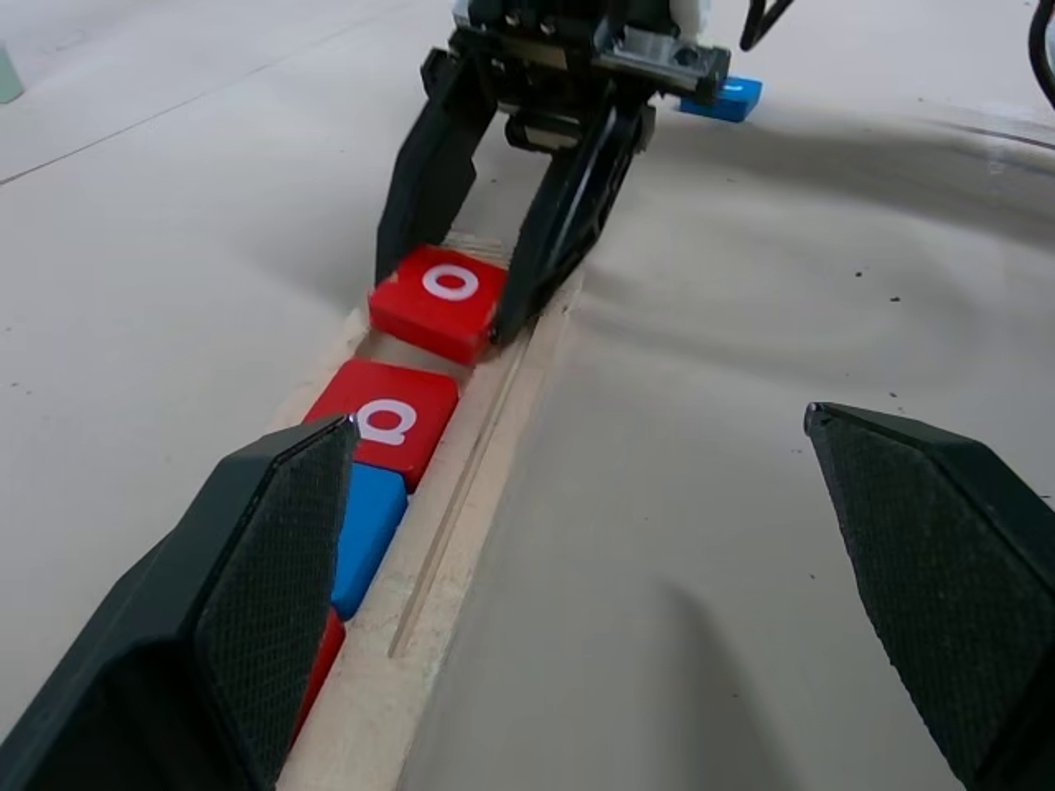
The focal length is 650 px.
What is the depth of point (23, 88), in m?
0.33
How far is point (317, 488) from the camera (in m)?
0.09
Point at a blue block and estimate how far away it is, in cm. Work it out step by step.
Location: (375, 510)
Opposite edges: (357, 610), (382, 469)
Size in the image = sqrt((382 - 357)^2 + (610 - 469)^2) = 143 px
True size ≈ 3.0 cm
Distance from the camera = focal length * true size / size in the image = 650 * 3.0 / 143 = 13.6 cm
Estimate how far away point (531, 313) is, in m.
0.17
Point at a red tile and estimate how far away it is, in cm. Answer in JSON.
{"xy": [437, 304], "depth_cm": 16.7}
